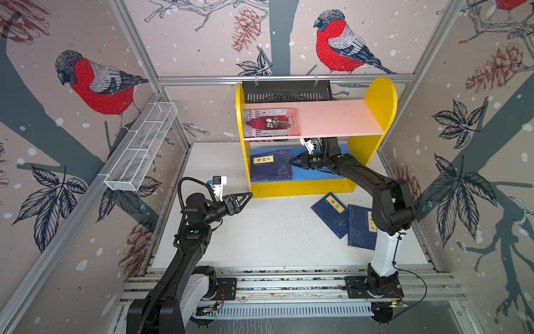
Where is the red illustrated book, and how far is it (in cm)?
(276, 121), 72.4 cm
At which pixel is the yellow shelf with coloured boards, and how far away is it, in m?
(360, 127), 0.721 m
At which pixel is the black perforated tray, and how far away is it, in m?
(307, 91), 0.957 m
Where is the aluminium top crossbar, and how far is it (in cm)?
(386, 78), 67.8 cm
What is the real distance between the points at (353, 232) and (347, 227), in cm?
3.2
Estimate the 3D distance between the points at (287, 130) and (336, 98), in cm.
49.7
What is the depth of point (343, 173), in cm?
69.8
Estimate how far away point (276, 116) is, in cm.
73.8
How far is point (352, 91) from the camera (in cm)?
101.3
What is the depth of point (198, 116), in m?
1.124
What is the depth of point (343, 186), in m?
1.024
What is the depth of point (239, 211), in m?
0.677
